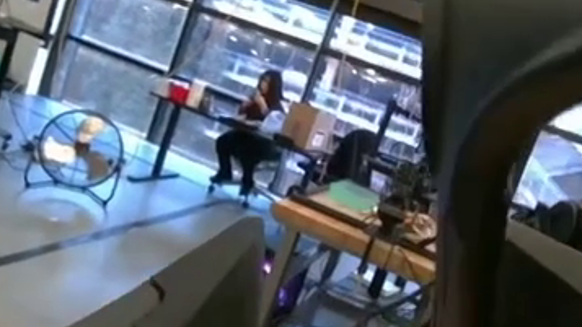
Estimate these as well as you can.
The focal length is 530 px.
Out of pixel (x=414, y=220) and pixel (x=201, y=139), closest to the camera is pixel (x=414, y=220).
In the real scene, pixel (x=367, y=78) and pixel (x=201, y=139) are separated by 5.4 feet, point to point.
The z-distance from the camera to pixel (x=367, y=78) is 15.9 feet.
Relative to the camera, pixel (x=189, y=7) sits at a depth of 17.4 feet.
Judging by eye, pixel (x=302, y=52) is 16.5 feet from the camera.
The photo places pixel (x=129, y=166) at a depth of 15.5 feet.
From where the picture was taken, pixel (x=181, y=15) is about 17.4 feet away.
